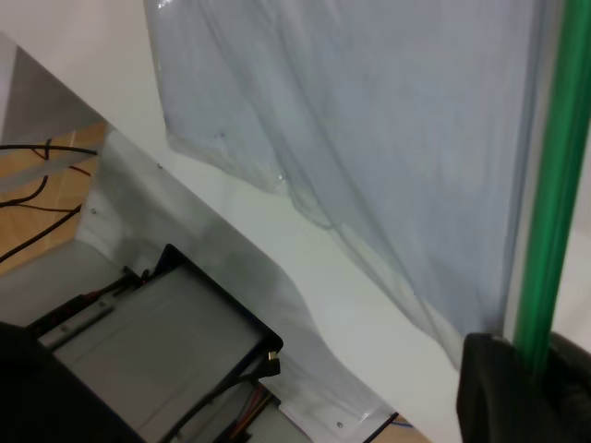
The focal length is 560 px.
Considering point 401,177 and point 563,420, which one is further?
point 401,177

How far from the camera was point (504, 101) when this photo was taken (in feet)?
0.672

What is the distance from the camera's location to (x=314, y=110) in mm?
243

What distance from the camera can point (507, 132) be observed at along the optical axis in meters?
0.209

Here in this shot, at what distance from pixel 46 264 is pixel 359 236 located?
1.390 feet

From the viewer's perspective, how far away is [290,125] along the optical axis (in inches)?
9.93

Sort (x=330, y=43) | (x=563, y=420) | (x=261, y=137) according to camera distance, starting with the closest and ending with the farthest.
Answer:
(x=563, y=420)
(x=330, y=43)
(x=261, y=137)

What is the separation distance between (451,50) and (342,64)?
0.143 ft

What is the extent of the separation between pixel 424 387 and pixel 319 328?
5.9 cm

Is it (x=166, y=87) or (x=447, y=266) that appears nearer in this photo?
(x=447, y=266)

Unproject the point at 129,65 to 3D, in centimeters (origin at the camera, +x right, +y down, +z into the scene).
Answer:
(-8.0, -8.1, 28.3)

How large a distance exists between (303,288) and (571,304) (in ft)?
0.404

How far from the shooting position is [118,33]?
278 mm

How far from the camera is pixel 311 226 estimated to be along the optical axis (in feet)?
0.887

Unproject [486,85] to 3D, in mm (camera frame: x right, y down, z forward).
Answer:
(71, -51, 205)

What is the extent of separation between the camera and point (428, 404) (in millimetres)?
283

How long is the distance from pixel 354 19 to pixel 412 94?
3.6cm

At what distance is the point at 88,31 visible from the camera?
28.8 centimetres

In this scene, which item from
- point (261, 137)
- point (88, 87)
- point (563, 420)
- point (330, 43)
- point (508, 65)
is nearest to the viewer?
point (563, 420)

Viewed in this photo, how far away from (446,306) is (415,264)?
24 mm

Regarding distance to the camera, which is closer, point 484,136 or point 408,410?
point 484,136

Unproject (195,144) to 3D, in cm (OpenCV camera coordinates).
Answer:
(-4.8, -4.1, 28.4)

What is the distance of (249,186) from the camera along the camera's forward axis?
0.279m
